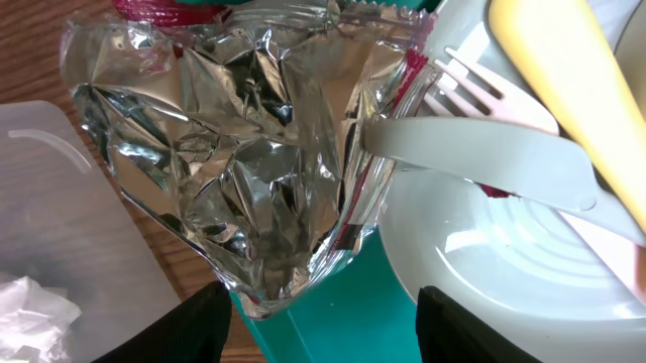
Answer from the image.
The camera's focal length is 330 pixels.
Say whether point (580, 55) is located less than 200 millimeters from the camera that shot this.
Yep.
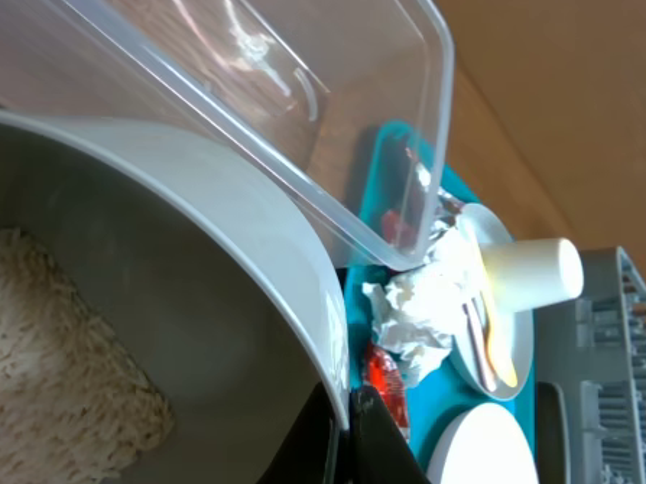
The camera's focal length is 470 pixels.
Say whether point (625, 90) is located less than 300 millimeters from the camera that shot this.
Nope.
